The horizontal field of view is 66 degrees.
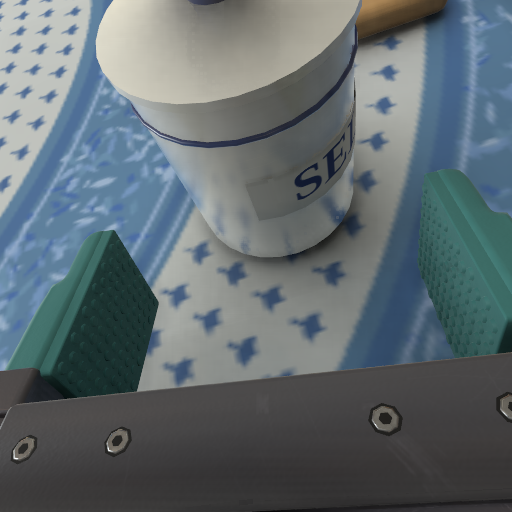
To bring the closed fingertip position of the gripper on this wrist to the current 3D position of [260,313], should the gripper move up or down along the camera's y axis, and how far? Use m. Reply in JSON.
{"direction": "down", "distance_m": 0.027}

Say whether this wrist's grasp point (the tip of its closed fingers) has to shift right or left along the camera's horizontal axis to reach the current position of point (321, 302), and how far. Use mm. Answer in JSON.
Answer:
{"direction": "right", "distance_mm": 22}

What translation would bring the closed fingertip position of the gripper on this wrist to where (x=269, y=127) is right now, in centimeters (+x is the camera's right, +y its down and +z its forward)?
(-0.1, -3.1, -2.7)

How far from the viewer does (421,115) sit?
19.3 cm

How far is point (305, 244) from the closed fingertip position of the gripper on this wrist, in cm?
3.8

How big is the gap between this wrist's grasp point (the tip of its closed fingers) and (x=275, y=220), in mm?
17

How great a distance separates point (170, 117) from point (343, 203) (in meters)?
0.085

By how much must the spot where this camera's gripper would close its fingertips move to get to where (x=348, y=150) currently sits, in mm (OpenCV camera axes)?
(28, -34, 8)

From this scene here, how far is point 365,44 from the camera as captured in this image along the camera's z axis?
22.3cm

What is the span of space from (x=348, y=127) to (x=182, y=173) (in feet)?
0.188

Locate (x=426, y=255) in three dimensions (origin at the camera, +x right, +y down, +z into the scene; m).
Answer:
(0.053, 0.000, 0.122)

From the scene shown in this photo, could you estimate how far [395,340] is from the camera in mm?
150

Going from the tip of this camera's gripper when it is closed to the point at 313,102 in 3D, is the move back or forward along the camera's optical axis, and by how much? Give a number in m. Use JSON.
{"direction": "back", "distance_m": 0.026}

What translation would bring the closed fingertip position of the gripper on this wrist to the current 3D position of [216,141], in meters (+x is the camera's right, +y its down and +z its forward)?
(-0.016, -0.028, -0.024)

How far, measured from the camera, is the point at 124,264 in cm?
12.8

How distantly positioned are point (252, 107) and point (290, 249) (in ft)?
0.256

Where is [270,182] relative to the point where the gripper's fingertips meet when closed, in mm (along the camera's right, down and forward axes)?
(0, -20, -8)

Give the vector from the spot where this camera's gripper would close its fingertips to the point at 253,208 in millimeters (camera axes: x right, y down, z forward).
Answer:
(-6, -14, 6)

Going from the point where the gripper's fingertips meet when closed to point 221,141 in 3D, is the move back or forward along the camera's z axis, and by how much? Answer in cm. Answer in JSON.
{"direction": "back", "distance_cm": 2.4}

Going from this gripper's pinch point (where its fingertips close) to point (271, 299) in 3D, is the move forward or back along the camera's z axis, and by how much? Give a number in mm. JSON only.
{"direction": "forward", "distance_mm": 36}
